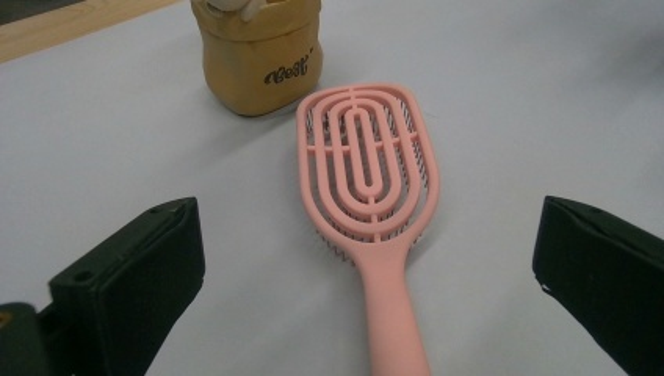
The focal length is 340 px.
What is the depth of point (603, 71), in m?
0.289
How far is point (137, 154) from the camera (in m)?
0.223
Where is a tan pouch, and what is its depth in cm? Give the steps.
Position in the image: (259, 58)
Edges: (202, 58), (321, 58)
Size in pixels = 321 - 202 = 119 px
Physical size ~ 7.9 cm
Depth = focal length * physical size / size in pixels = 340 * 7.9 / 119 = 22.6 cm
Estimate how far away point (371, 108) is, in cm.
20.9
